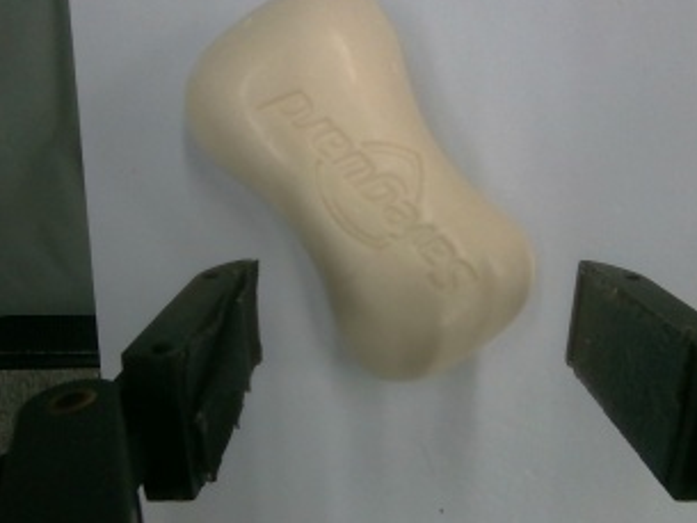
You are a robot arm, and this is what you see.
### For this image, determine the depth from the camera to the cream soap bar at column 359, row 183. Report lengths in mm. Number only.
106

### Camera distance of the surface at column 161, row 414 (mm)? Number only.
69

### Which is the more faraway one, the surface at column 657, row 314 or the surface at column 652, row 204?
surface at column 652, row 204

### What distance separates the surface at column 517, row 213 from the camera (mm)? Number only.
139

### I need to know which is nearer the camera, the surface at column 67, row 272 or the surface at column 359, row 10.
surface at column 359, row 10

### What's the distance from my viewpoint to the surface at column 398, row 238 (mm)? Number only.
107

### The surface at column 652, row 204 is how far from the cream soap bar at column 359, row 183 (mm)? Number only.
92

